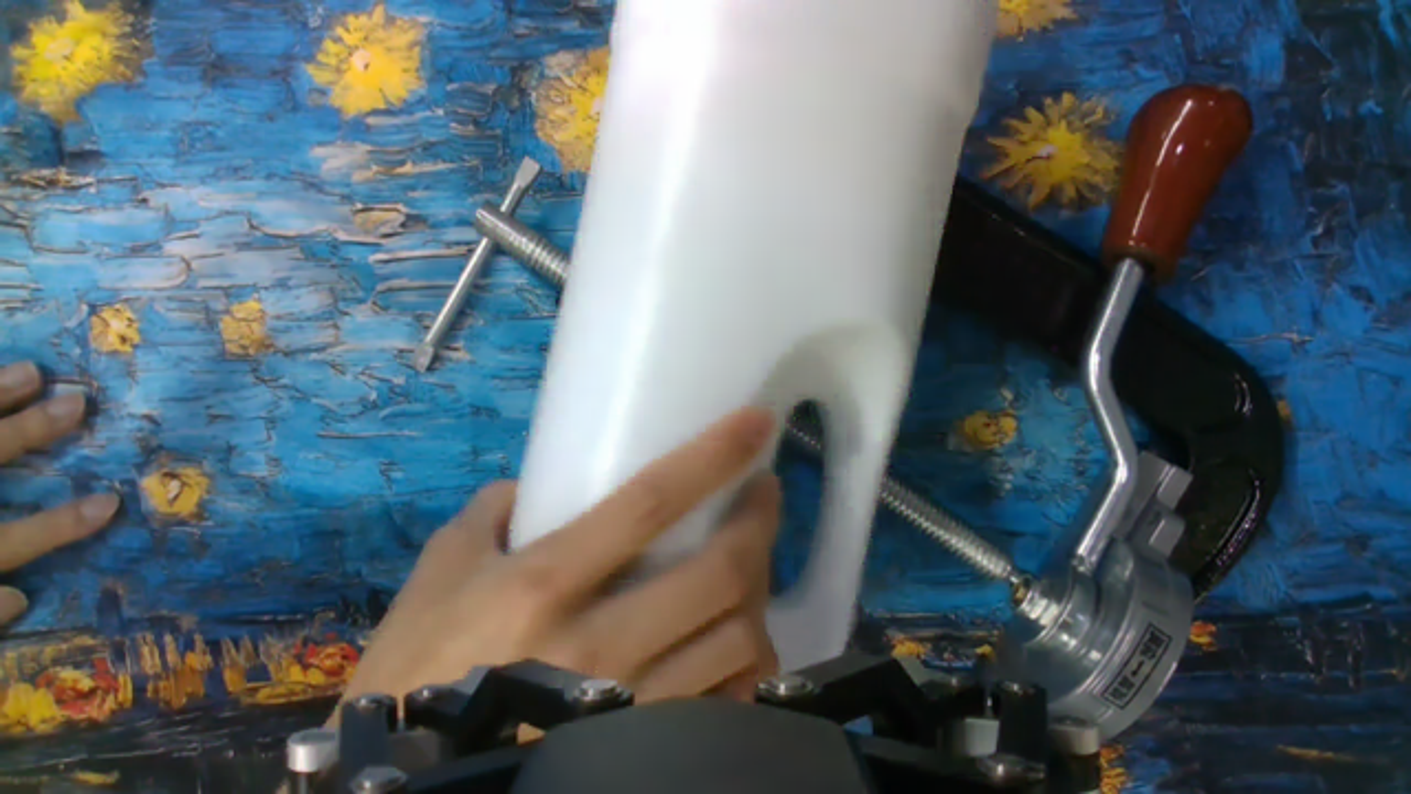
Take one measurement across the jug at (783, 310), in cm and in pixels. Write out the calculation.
True size ≈ 10.5 cm
Endpoints: (574, 263), (916, 341)
Size in the image = √((916 - 574)² + (341 - 263)²) = 351 px
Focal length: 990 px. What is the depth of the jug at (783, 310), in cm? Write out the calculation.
Depth = focal length × true size / size in the image = 990 × 10.5 / 351 = 29.6 cm
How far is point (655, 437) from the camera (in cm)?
27.4
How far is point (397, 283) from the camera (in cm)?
41.6
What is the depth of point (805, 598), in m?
0.331
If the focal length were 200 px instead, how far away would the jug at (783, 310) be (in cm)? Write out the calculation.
Depth = focal length × true size / size in the image = 200 × 10.5 / 351 = 6.0 cm
